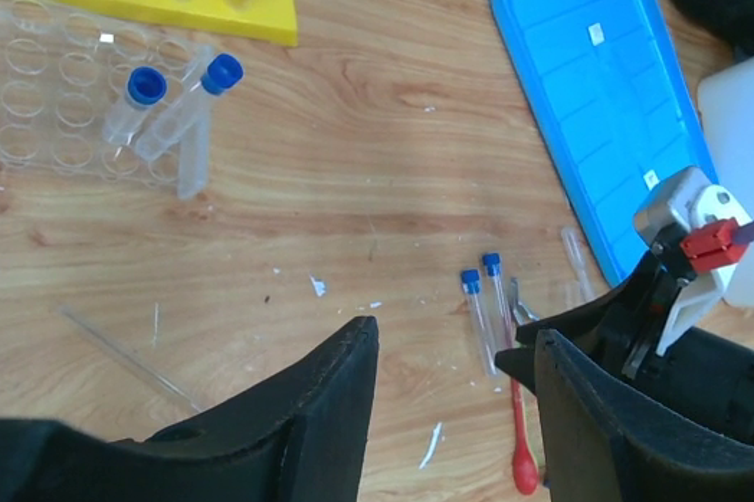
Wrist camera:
1. Suppose the robot picks up the small tube at (146, 89), then the blue-capped test tube at (471, 284). Which way does its hand move between the picks, left or right?
right
2. Would the blue-capped test tube at (471, 284) lead if the small tube at (146, 89) and the blue-capped test tube at (471, 284) got reeled in toward the camera together?
no
3. If you read the photo like a line of Hebrew text, does the small tube at (146, 89) come after or before the middle?
after
4. With focus locked on the blue-capped test tube at (471, 284), does the small tube at (146, 89) sit in front of the focus or behind the focus?
in front of the focus
5. If you convert top-origin pixel y to y-up coordinates using y' = height - y, which has the smaller y', the blue-capped test tube at (471, 284) or the small tube at (146, 89)?
the blue-capped test tube
